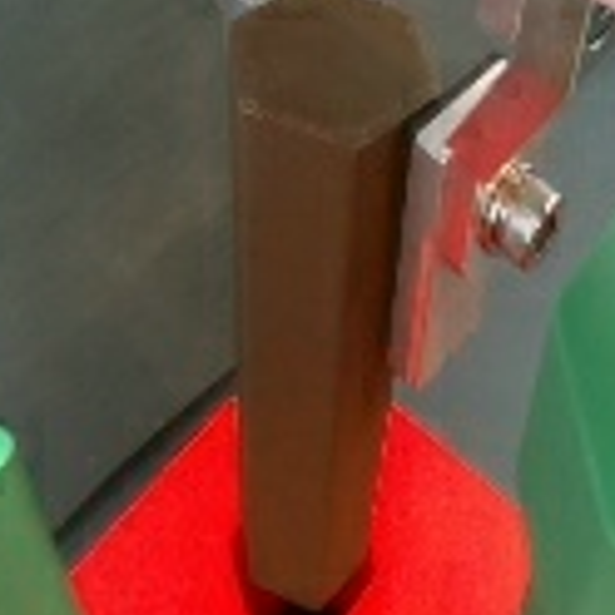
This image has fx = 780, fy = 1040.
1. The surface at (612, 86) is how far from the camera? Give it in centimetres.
I'd say 37.6 cm.
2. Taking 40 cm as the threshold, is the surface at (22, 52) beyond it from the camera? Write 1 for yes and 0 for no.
0
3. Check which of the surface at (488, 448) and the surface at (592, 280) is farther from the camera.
Looks like the surface at (488, 448).
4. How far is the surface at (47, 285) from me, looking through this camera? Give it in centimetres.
I'd say 24.8 cm.
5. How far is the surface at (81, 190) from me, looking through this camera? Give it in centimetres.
Its depth is about 25.5 cm.
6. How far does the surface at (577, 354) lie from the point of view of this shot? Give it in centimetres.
8.8 cm, roughly.
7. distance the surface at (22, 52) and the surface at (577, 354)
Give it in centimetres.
21.0 cm
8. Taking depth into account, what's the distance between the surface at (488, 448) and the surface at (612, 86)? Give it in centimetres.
Roughly 17.8 cm in a straight line.
